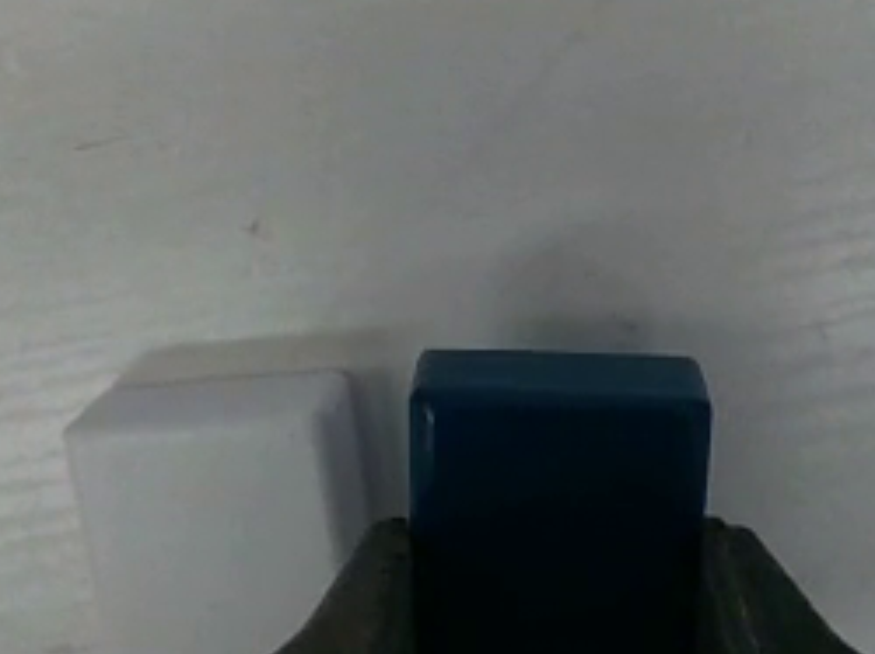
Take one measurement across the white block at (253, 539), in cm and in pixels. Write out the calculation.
Physical size: about 3.1 cm
Edge pixels: (93, 570), (365, 518)
Size in the image = sqrt((365 - 93)^2 + (570 - 518)^2) = 277 px
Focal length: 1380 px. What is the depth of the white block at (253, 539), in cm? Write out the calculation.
Distance = focal length * physical size / size in the image = 1380 * 3.1 / 277 = 15.4 cm
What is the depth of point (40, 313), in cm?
15.9
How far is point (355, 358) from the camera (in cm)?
16.0
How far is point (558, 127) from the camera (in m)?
0.15
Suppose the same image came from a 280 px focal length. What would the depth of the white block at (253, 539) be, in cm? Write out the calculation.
Distance = focal length * physical size / size in the image = 280 * 3.1 / 277 = 3.1 cm
